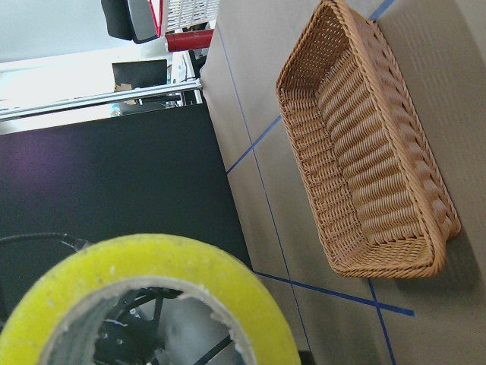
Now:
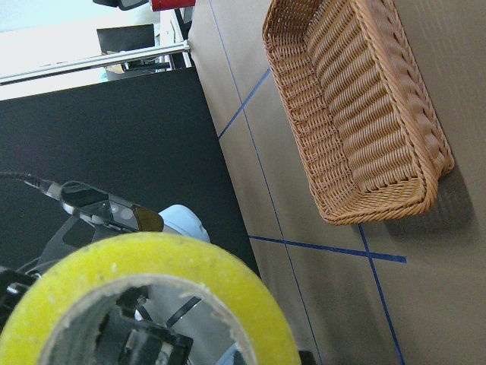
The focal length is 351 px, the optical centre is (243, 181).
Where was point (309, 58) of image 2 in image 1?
[320, 113]
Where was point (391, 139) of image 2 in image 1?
[399, 197]
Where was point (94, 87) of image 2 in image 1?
[108, 121]
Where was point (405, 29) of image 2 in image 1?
[413, 98]
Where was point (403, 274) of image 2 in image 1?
[411, 328]
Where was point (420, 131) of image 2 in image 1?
[427, 198]
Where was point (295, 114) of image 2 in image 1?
[306, 165]
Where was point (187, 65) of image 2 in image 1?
[199, 102]
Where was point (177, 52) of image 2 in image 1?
[189, 89]
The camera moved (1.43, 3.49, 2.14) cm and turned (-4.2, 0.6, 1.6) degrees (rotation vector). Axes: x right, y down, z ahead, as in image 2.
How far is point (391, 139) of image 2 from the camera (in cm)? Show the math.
Match in image 1: (399, 197)
Lens distortion: small
With the camera's turn undone = (399, 197) rotated by (4.2, -0.6, -1.6) degrees = (395, 167)
Parallax in y = 167 - 139 = 28 px
Pixels from centre = 167 - 181 = -14 px
Depth = (focal length × move down - pixels from centre × move ahead) / parallax = (351 × 3.49 - (-14) × 2.14) / 28 = (1224.99 - (-29.96)) / 28 = 1254.95 / 28 = 44.8 cm
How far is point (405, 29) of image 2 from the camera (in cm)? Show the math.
Match in image 1: (413, 98)
Lens distortion: small
With the camera's turn undone = (413, 98) rotated by (4.2, -0.6, -1.6) degrees = (409, 66)
Parallax in y = 66 - 29 = 37 px
Pixels from centre = 66 - 181 = -115 px
Depth = (focal length × move down - pixels from centre × move ahead) / parallax = (351 × 3.49 - (-115) × 2.14) / 37 = (1224.99 - (-246.1)) / 37 = 1471.09 / 37 = 39.8 cm
